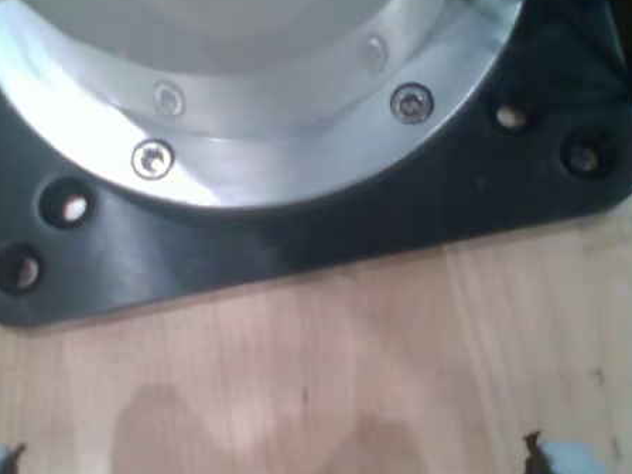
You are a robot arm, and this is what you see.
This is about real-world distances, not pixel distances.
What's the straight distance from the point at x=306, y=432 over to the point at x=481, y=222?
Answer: 2.2 inches.
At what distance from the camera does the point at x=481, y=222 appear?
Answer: 7.1 inches.
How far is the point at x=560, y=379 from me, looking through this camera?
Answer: 7.0 inches.
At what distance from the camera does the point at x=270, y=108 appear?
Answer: 6.6 inches.
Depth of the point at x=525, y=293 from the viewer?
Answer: 7.2 inches.
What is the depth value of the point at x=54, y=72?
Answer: 7.1 inches.
